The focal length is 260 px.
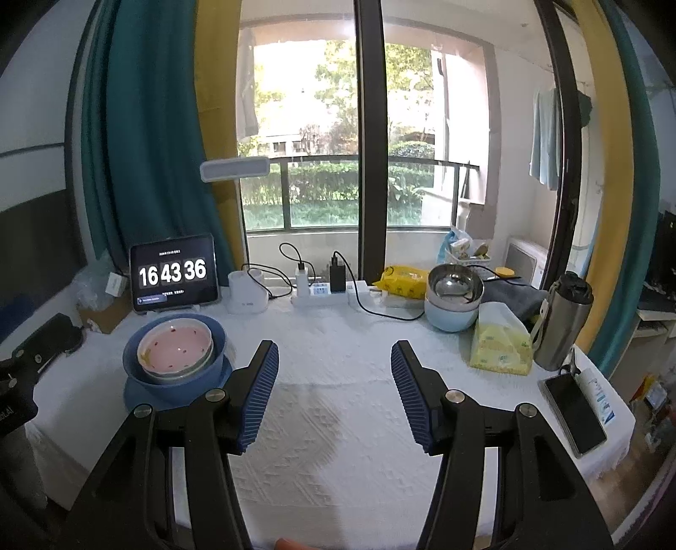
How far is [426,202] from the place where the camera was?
2.20 m

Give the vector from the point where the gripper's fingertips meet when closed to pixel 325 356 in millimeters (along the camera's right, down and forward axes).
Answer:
(-16, 106, 317)

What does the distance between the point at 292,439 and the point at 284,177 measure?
2007 mm

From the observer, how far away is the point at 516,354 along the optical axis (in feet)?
1.15

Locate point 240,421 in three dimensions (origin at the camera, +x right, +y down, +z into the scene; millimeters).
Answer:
(-30, 46, 70)

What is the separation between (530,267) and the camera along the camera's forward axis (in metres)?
1.77

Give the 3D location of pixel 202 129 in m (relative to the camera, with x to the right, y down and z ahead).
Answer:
(-0.302, -0.336, 0.473)

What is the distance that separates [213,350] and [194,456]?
0.30m

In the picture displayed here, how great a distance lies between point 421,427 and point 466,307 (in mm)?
415

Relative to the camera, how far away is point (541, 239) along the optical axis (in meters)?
1.90

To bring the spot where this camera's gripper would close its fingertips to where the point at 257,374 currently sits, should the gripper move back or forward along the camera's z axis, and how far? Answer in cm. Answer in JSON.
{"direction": "back", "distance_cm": 3.7}

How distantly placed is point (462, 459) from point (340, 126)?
183.6cm

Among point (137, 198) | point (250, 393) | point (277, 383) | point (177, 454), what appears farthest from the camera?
point (137, 198)

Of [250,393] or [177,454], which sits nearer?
[250,393]

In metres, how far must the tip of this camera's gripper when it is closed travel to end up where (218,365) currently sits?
0.24

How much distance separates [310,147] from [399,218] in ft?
3.29

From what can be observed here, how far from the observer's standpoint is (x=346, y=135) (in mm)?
1648

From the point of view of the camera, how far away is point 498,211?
2002 millimetres

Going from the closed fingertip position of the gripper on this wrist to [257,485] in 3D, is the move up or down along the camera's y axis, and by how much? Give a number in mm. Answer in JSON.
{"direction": "down", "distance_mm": 209}

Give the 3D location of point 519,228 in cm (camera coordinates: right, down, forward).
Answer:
(181.6, -46.9, 204.2)

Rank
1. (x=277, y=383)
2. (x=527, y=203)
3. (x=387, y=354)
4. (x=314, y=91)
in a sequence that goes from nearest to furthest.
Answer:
(x=277, y=383)
(x=387, y=354)
(x=314, y=91)
(x=527, y=203)

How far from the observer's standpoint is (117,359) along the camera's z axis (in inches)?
14.84

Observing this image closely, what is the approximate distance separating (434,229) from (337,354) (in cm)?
204.8

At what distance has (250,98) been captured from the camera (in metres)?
1.29

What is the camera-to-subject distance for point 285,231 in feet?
7.07

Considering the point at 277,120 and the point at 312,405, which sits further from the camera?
the point at 277,120

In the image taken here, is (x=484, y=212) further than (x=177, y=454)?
Yes
